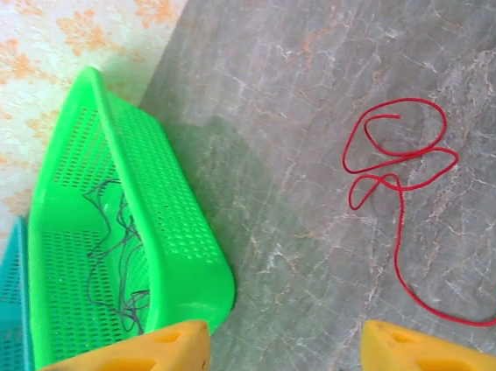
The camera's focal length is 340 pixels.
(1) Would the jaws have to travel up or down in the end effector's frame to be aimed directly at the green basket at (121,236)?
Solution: Down.
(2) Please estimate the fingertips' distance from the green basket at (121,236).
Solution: ~44.9 cm.
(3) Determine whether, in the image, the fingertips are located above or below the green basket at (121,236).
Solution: Below.
